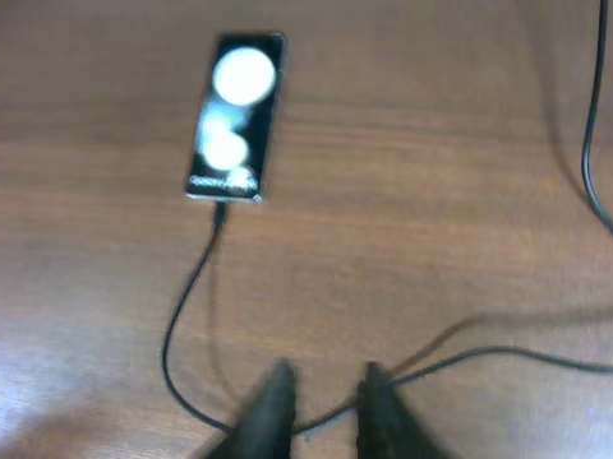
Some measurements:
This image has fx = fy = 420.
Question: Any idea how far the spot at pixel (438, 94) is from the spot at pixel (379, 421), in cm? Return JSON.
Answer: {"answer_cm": 33.3}

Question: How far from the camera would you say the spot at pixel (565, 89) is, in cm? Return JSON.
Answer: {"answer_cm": 32.4}

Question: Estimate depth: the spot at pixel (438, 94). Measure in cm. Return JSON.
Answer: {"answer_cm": 34.7}

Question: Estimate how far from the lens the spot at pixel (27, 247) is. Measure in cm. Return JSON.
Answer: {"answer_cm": 39.9}

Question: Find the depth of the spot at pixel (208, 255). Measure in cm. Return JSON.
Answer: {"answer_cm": 35.7}

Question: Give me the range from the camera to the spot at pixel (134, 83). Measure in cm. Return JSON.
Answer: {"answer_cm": 42.1}

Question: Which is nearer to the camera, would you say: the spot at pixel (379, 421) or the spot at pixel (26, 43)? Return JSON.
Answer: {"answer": "spot at pixel (379, 421)"}

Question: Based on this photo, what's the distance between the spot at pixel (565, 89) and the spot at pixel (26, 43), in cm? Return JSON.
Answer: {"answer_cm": 54.3}

